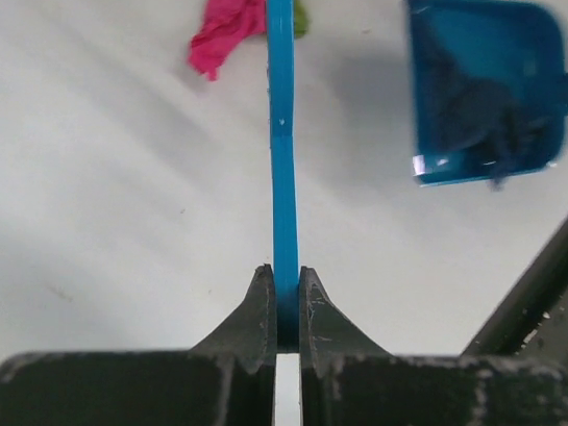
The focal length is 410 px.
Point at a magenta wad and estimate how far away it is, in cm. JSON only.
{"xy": [227, 25], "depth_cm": 32.6}
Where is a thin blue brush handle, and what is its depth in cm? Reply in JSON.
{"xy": [284, 124], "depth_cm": 13.7}
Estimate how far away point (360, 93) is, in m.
0.347
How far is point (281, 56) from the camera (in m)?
0.129
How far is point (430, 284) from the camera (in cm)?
36.5
